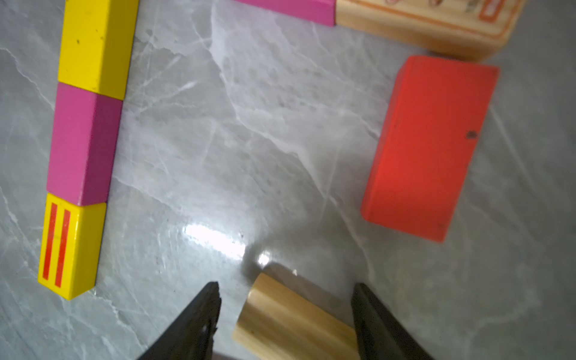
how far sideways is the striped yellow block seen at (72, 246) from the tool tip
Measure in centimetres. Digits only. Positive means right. -12.7
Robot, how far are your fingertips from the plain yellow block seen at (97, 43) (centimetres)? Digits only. 15.2
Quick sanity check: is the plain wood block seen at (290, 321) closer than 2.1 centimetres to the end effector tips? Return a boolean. True
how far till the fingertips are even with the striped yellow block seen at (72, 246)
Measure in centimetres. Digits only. 2.6
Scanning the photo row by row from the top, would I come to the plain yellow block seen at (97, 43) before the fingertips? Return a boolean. True
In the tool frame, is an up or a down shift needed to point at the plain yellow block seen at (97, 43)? up
